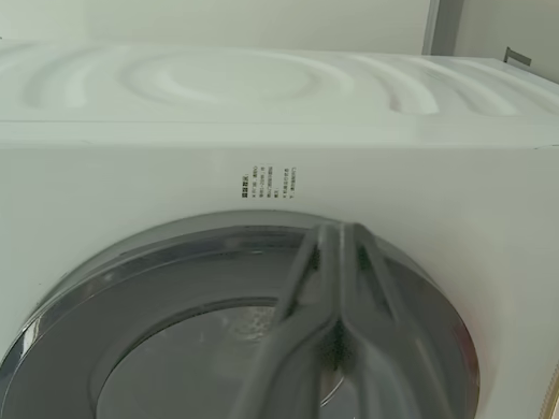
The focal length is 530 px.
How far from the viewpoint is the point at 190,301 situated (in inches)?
17.65

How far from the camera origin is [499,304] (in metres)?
0.491

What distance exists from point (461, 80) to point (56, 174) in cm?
49.0

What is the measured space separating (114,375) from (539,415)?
0.451 m

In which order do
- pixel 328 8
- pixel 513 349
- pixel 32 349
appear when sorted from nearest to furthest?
pixel 32 349, pixel 513 349, pixel 328 8

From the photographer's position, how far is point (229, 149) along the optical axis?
0.420 meters

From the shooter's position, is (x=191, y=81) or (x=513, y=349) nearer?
(x=513, y=349)

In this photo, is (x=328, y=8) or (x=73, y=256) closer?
(x=73, y=256)

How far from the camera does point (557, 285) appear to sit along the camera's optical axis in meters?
0.487

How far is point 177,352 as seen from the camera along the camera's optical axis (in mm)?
504

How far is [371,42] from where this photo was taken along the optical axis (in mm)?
970

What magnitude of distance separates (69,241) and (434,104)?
375 mm

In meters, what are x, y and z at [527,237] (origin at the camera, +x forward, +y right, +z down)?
(0.464, 0.226, 0.025)

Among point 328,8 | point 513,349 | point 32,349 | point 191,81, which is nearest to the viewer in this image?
point 32,349

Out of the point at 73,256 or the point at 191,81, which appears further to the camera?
the point at 191,81

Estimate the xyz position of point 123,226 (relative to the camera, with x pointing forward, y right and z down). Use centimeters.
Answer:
(44.2, -12.8, 1.3)

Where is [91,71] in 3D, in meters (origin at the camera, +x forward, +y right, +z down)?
(0.611, -0.209, -0.155)

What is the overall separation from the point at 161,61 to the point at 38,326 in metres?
0.384

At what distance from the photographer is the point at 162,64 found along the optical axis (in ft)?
2.207

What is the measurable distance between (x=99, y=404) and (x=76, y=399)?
2.9 cm

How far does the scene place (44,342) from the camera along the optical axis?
42.5 cm

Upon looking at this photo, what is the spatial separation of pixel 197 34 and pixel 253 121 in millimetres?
535

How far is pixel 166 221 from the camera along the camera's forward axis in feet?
1.453
